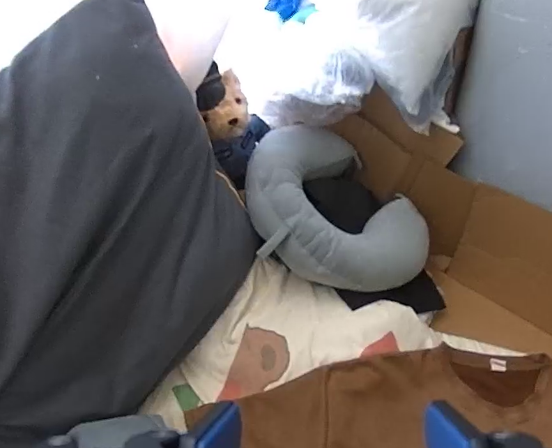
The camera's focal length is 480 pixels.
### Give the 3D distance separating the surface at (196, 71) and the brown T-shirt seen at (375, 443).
Somewhere around 20.5 in.

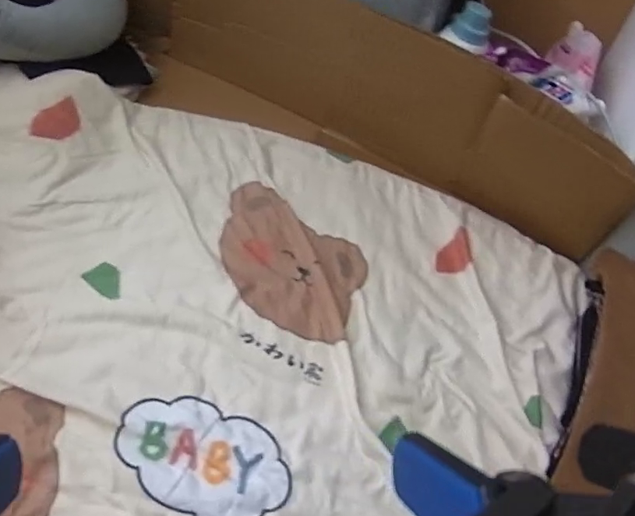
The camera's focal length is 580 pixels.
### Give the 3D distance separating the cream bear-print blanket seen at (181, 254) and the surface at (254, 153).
Somewhere around 7.6 in.

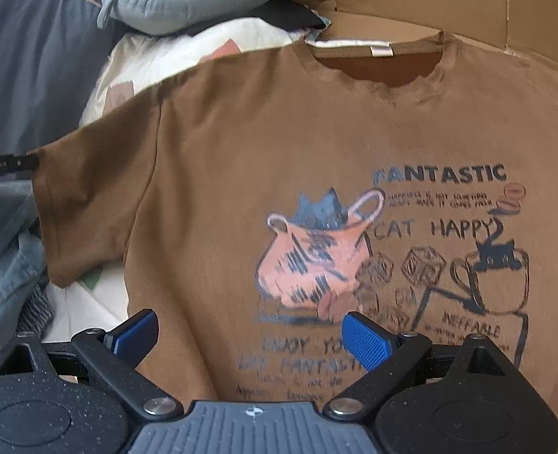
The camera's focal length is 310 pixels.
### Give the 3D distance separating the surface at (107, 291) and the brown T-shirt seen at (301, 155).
Somewhere around 8.8 in.

